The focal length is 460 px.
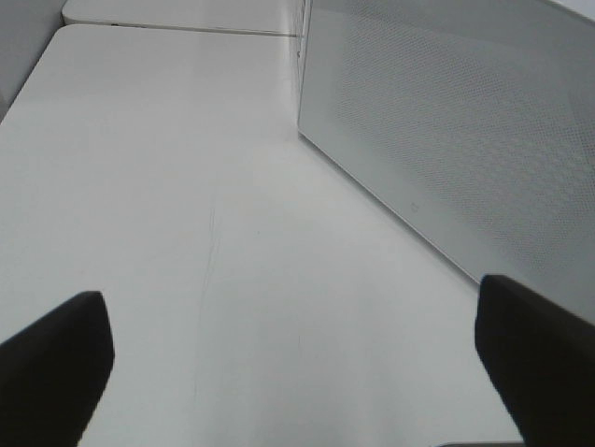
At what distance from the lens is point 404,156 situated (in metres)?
0.426

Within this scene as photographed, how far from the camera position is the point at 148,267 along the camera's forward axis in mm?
424

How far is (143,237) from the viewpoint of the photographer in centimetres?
44.5

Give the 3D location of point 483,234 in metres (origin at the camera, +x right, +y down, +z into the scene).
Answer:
(0.158, 0.009, 0.396)

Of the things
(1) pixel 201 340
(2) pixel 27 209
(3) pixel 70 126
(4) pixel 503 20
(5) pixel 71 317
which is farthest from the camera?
(3) pixel 70 126

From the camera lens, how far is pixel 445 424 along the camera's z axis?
358 millimetres

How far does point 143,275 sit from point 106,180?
0.432ft

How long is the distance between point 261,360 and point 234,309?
5.1 cm

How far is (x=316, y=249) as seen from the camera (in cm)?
45.1

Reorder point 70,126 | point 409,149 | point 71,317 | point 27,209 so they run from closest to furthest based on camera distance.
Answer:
point 71,317 → point 409,149 → point 27,209 → point 70,126

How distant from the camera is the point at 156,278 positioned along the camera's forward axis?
0.418m

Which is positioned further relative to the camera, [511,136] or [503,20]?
[511,136]

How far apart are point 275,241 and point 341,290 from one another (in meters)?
0.081

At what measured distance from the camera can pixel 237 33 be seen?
2.291 ft

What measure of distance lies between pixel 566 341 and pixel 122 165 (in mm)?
487

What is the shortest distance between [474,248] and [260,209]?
209 mm

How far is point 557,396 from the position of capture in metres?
0.092

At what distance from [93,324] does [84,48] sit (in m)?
0.645

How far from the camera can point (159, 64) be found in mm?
630

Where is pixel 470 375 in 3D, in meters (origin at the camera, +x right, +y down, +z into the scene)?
(0.140, 0.123, 0.384)

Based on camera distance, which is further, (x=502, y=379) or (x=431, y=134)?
(x=431, y=134)

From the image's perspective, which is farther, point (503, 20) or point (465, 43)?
point (465, 43)

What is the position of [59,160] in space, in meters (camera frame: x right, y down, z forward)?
(-0.258, -0.069, 0.501)
